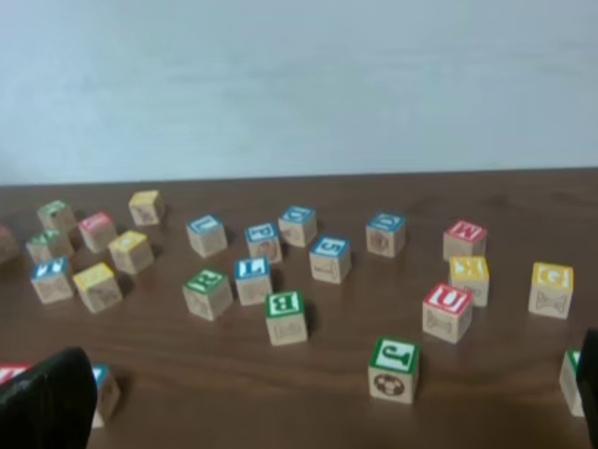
left or right to line up w/ the wooden block at [553, 277]? Tell me briefly. Answer: Hmm, right.
Still short of the wooden block at [553, 277] after the jaws advance 43 centimetres straight ahead? Answer: no
